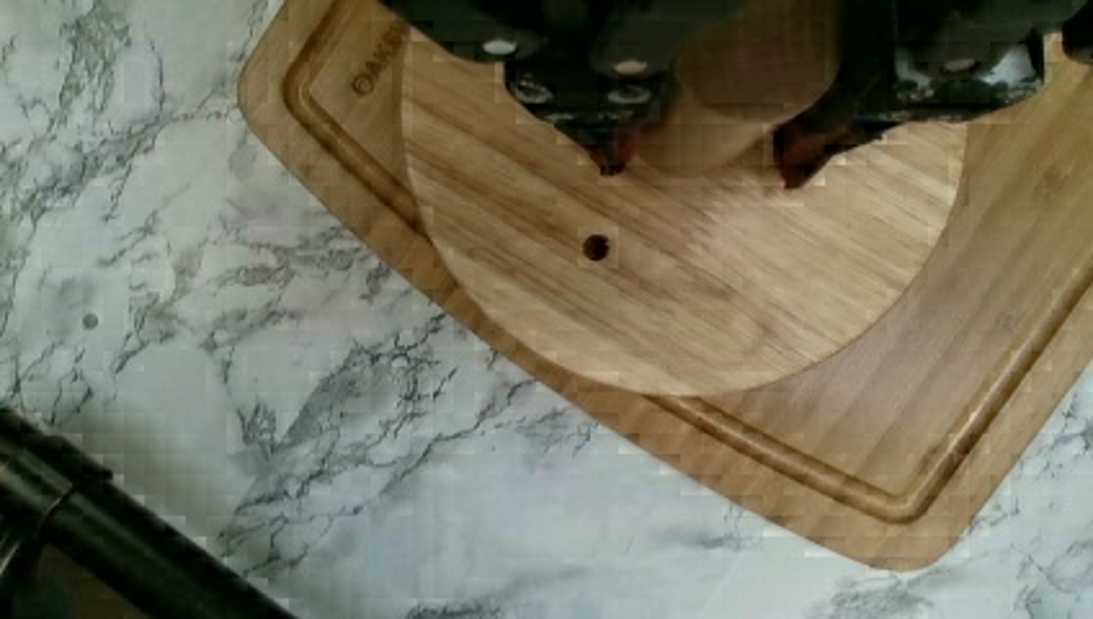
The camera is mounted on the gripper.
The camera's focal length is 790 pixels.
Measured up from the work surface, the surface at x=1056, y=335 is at 1.6 cm.
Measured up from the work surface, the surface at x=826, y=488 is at 1.7 cm.
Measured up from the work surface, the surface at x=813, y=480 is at 1.7 cm.
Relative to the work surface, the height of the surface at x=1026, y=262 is 1.6 cm.
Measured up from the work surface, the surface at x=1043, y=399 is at 1.7 cm.
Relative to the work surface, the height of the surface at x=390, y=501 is 0.0 cm.
